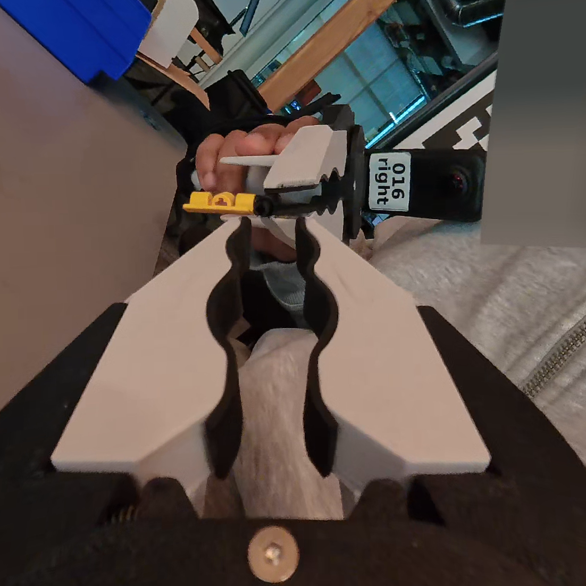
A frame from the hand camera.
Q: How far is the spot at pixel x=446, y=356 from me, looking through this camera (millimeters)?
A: About 84 mm from the camera.
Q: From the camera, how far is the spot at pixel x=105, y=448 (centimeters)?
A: The depth is 6.7 cm.
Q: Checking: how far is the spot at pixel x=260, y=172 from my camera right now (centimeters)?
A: The camera is 24.5 cm from the spot at pixel x=260, y=172.
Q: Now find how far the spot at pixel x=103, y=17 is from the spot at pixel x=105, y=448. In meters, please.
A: I'd say 0.466 m.
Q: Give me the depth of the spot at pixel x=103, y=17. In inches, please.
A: Somewhere near 15.4 in.
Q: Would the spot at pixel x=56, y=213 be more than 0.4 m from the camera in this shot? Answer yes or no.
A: No
